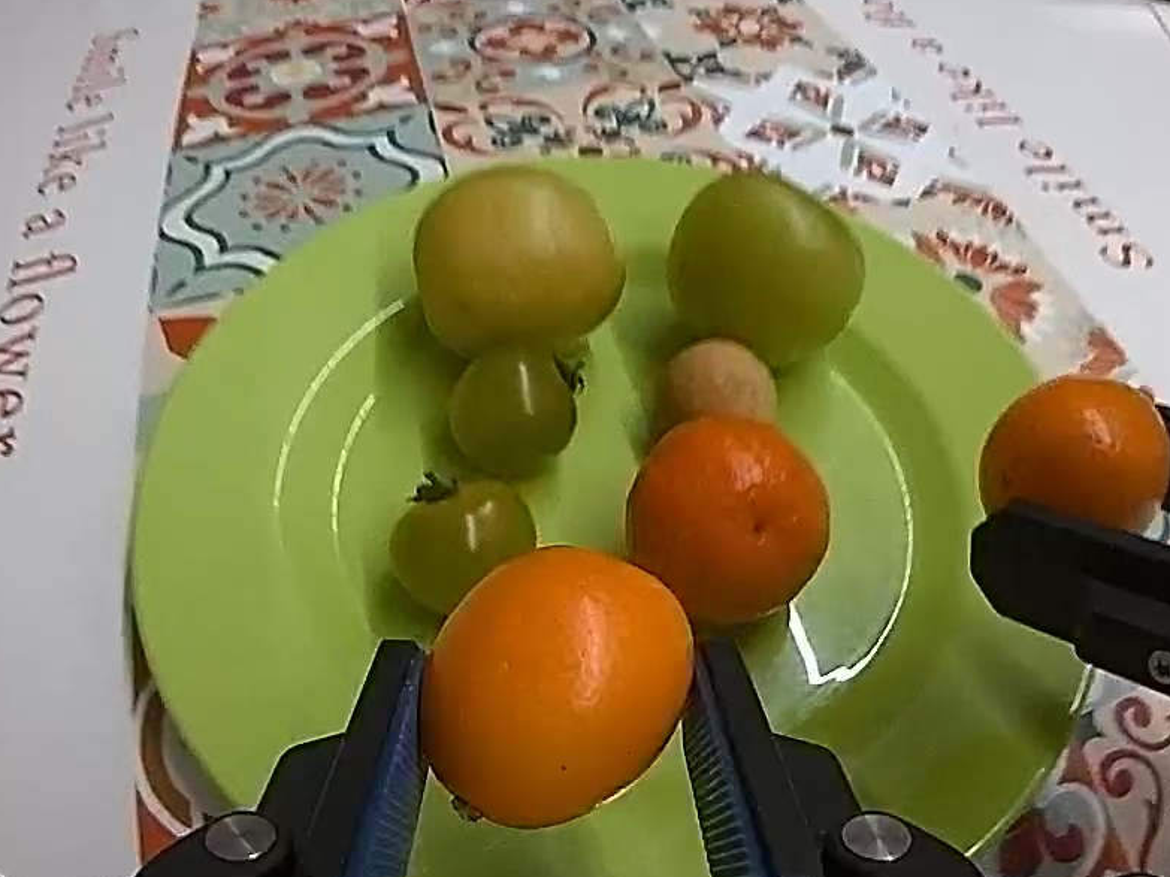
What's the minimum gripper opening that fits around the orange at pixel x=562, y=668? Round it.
Approx. 4cm
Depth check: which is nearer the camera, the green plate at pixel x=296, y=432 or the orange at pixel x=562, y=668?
The orange
